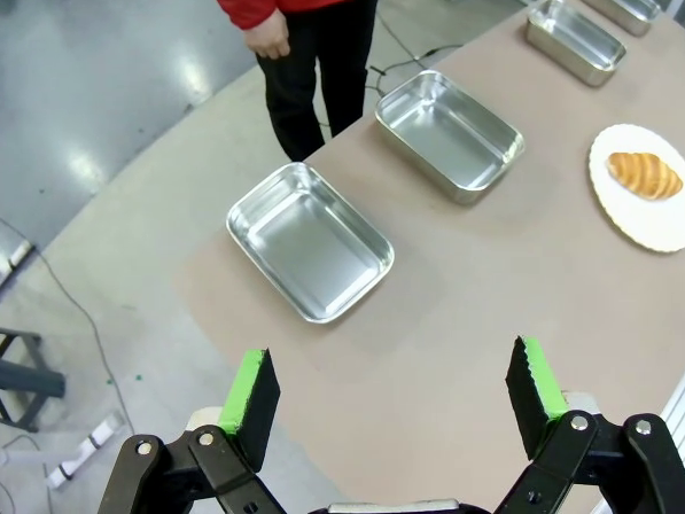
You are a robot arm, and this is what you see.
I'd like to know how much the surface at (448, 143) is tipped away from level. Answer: 1 deg
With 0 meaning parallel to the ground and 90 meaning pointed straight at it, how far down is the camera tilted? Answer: 70 deg
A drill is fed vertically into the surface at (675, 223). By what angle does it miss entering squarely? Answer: 6 deg
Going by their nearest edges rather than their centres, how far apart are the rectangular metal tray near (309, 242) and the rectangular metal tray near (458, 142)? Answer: 9.7 cm
